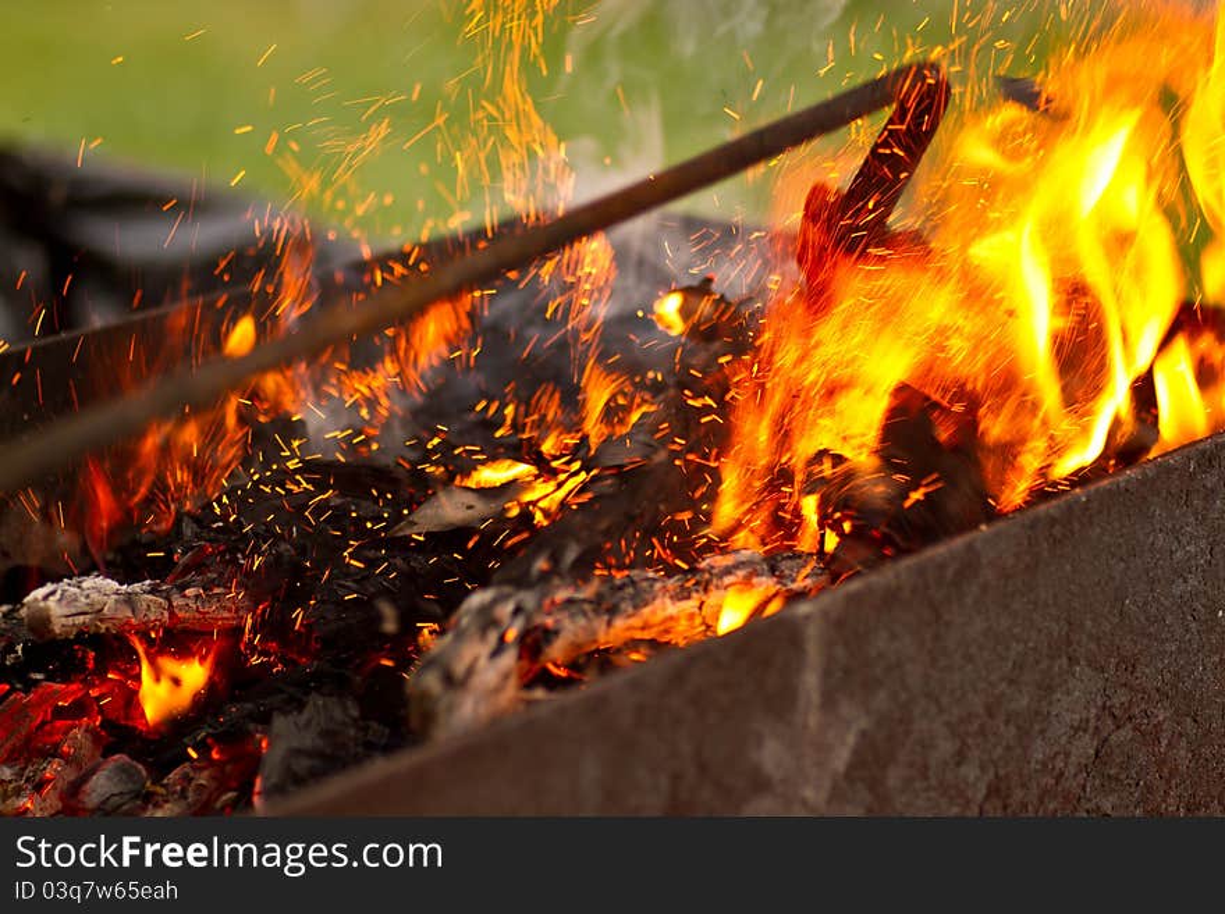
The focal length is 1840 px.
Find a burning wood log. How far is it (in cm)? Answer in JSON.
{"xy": [588, 626], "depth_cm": 82.3}
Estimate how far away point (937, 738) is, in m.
0.797
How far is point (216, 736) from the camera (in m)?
0.906
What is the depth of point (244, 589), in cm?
100.7
